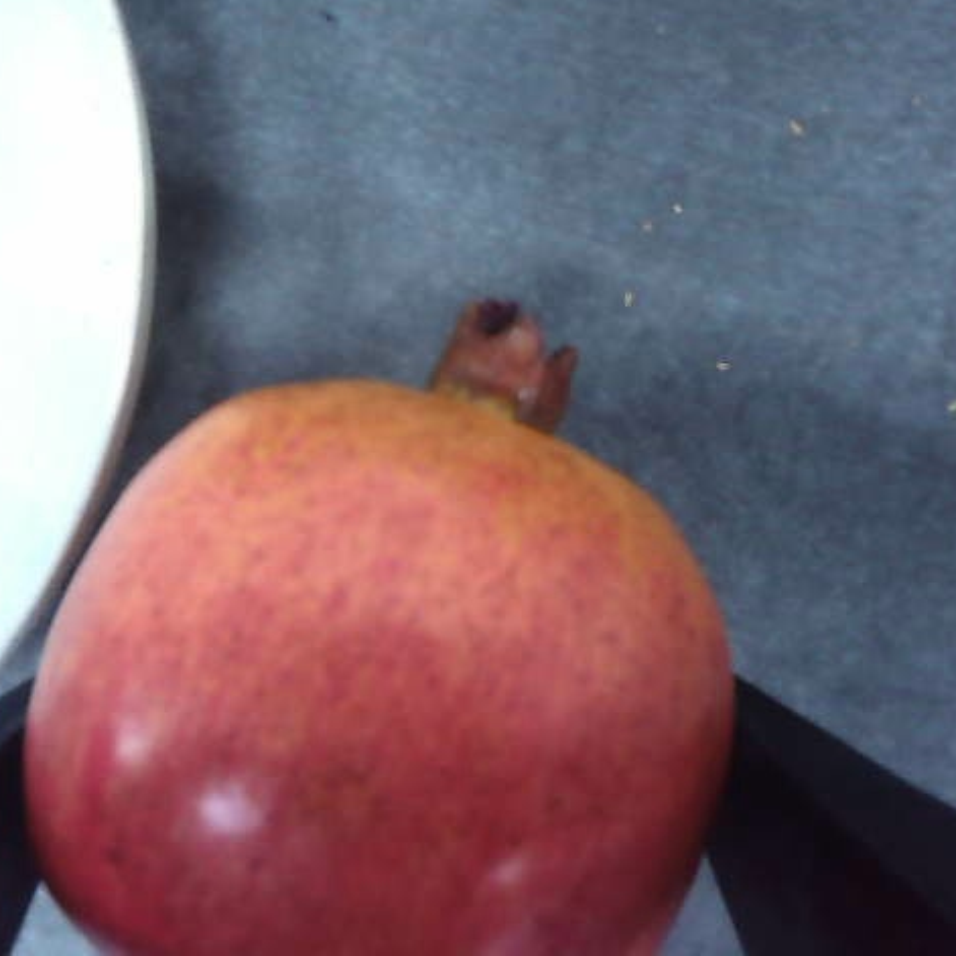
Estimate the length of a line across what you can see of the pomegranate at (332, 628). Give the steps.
Actual span ≈ 6.4 cm
Edge pixels: (53, 628), (723, 628)
Apparent span = 723 - 53 = 670 px
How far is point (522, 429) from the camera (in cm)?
9.3
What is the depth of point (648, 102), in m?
0.14
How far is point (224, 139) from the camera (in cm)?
15.1
